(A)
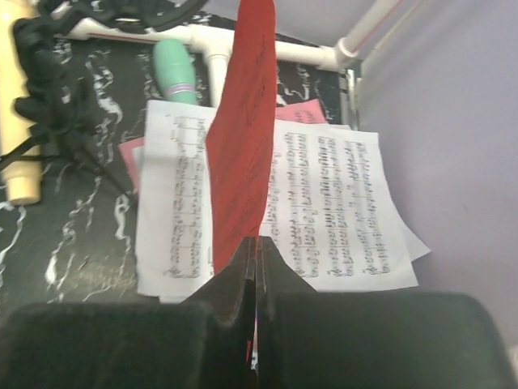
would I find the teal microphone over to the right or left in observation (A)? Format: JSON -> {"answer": "left"}
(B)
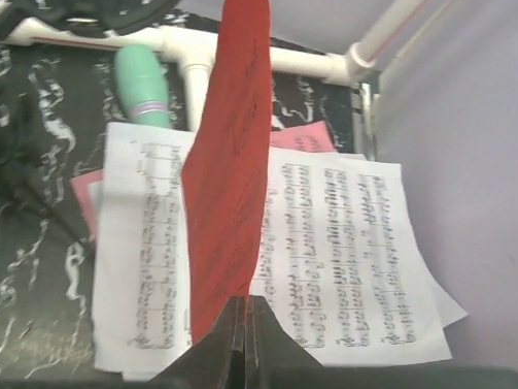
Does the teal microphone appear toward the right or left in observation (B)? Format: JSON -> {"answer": "left"}
